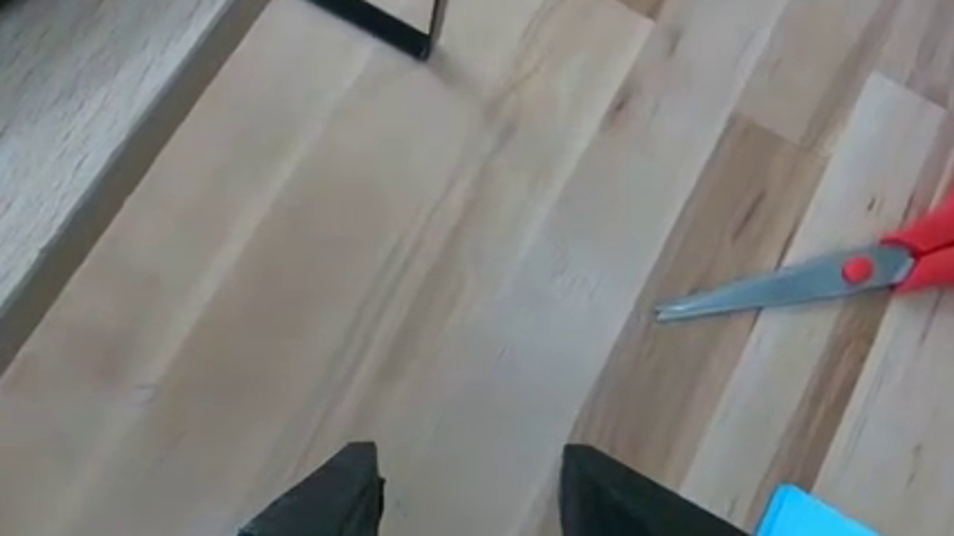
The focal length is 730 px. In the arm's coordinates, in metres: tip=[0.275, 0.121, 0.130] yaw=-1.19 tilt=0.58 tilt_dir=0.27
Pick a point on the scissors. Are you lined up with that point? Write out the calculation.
Scissors: at (946, 250)
Where the gripper would land: (416, 506)
Error right in the image ≈ 0.205 m
Error up in the image ≈ 0.097 m
Image right, in the arm's axes = (cos(yaw), sin(yaw)) = (cos(-1.19), sin(-1.19)) = (0.372, -0.928)
Image up, in the arm's axes = (-sin(yaw), cos(yaw)) = (0.928, 0.372)
Move = error right × image right + error up × image up = 0.205 × (0.372, -0.928) + 0.097 × (0.928, 0.372) = (0.166, -0.154) m
Target = tip + move = (0.275, 0.121) + (0.166, -0.154) = (0.441, -0.033) m
Distance to move = √(0.166² + (-0.154)²) = 0.226 m
Lined up (within 0.02 m)? 0.226 ≥ 0.02, so no
